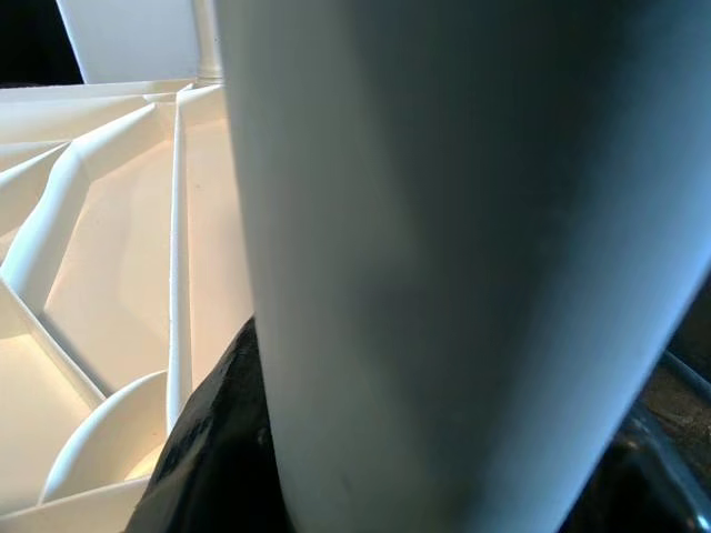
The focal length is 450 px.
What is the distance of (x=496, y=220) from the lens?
47 millimetres

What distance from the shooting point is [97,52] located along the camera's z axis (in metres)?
0.444

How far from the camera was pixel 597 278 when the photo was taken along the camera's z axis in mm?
50

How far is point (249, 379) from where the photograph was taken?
6.5 centimetres

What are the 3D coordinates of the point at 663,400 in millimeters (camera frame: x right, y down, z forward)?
(44, 20, 64)

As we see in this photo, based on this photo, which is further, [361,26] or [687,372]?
[687,372]

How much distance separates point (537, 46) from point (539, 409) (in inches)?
1.67

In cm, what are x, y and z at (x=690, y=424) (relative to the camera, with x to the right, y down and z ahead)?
(4.6, 2.2, 6.1)

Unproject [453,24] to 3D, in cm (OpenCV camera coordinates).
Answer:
(0.9, -2.2, 4.2)

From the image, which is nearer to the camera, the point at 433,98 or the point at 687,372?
the point at 433,98

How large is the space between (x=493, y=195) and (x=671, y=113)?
0.019 metres

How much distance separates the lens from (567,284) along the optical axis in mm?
50

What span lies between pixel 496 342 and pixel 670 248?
0.024m

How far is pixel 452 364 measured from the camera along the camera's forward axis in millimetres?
55

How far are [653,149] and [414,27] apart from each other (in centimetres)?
2.7

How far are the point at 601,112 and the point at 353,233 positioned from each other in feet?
0.092

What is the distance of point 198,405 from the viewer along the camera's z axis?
0.216 ft

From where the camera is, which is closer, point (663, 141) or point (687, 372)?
point (663, 141)

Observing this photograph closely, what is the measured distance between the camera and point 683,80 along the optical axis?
0.138ft

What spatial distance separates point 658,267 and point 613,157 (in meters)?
0.019

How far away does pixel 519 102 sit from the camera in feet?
0.140
